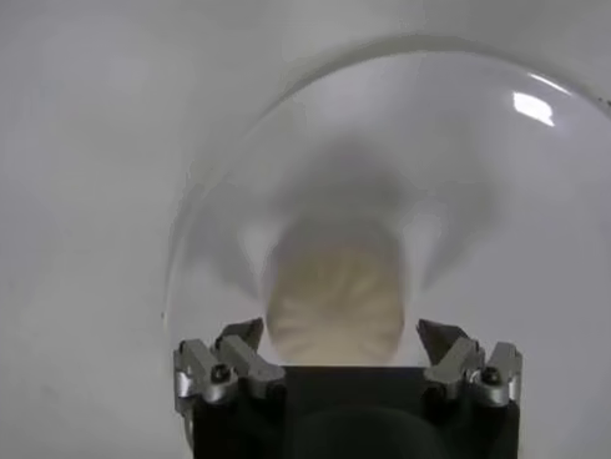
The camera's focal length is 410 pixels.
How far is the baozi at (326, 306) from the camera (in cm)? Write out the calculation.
Actual span ≈ 8.1 cm
Edge pixels: (269, 306), (402, 306)
Span in the image = 402 − 269 = 133 px
Distance = focal length × actual span ÷ span in the image = 410 × 8.1 ÷ 133 = 25.0 cm
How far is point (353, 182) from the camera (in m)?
0.248
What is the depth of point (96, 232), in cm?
25.0
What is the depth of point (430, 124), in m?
0.244
